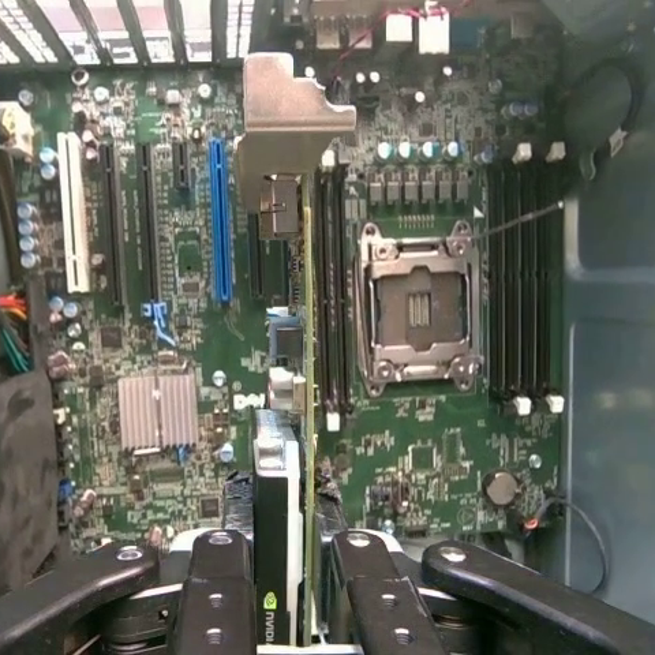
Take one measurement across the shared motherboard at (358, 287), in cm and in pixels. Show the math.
Physical span ≈ 30.2 cm
Edge pixels: (49, 308), (558, 274)
Apparent span = sqrt((558 - 49)^2 + (308 - 274)^2) = 510 px
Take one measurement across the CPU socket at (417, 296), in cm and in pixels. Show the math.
Physical span ≈ 8.4 cm
Edge pixels: (416, 239), (420, 379)
Apparent span = sqrt((420 - 416)^2 + (379 - 239)^2) = 140 px
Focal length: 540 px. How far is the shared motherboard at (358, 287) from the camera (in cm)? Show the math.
Distance = focal length * physical span / apparent span = 540 * 30.2 / 510 = 32.0 cm
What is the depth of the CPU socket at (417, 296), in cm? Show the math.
Distance = focal length * physical span / apparent span = 540 * 8.4 / 140 = 32.4 cm
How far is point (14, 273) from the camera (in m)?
0.30
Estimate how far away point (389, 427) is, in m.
0.33
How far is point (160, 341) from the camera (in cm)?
31.4
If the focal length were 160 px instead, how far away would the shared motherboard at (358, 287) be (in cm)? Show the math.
Distance = focal length * physical span / apparent span = 160 * 30.2 / 510 = 9.5 cm
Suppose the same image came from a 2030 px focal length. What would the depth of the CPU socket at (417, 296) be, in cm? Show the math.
Distance = focal length * physical span / apparent span = 2030 * 8.4 / 140 = 121.8 cm
